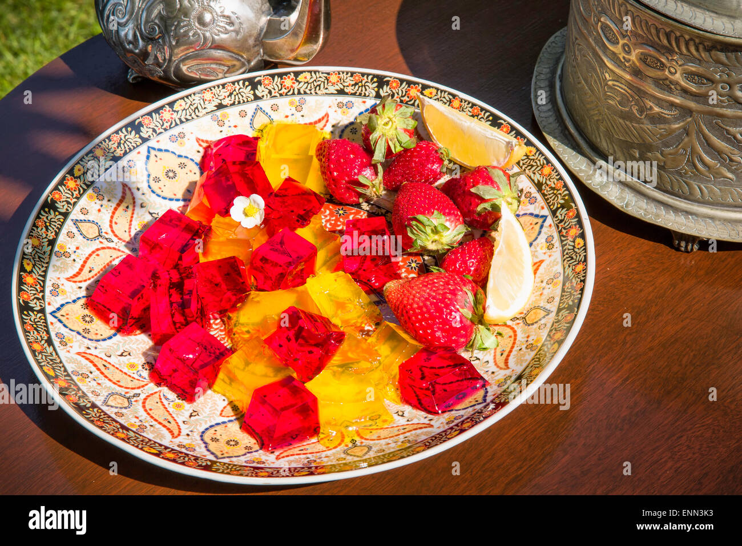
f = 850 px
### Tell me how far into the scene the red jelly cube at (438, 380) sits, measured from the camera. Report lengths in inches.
That's 15.0 in.

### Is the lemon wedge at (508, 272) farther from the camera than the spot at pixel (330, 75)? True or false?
False.

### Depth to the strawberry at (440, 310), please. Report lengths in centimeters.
I'd say 38.4 cm.

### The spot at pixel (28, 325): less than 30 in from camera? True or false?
True.

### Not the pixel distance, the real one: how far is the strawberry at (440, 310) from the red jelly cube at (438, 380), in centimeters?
Looks like 3.1 cm.

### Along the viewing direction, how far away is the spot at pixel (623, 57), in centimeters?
It's 39.6 cm away.

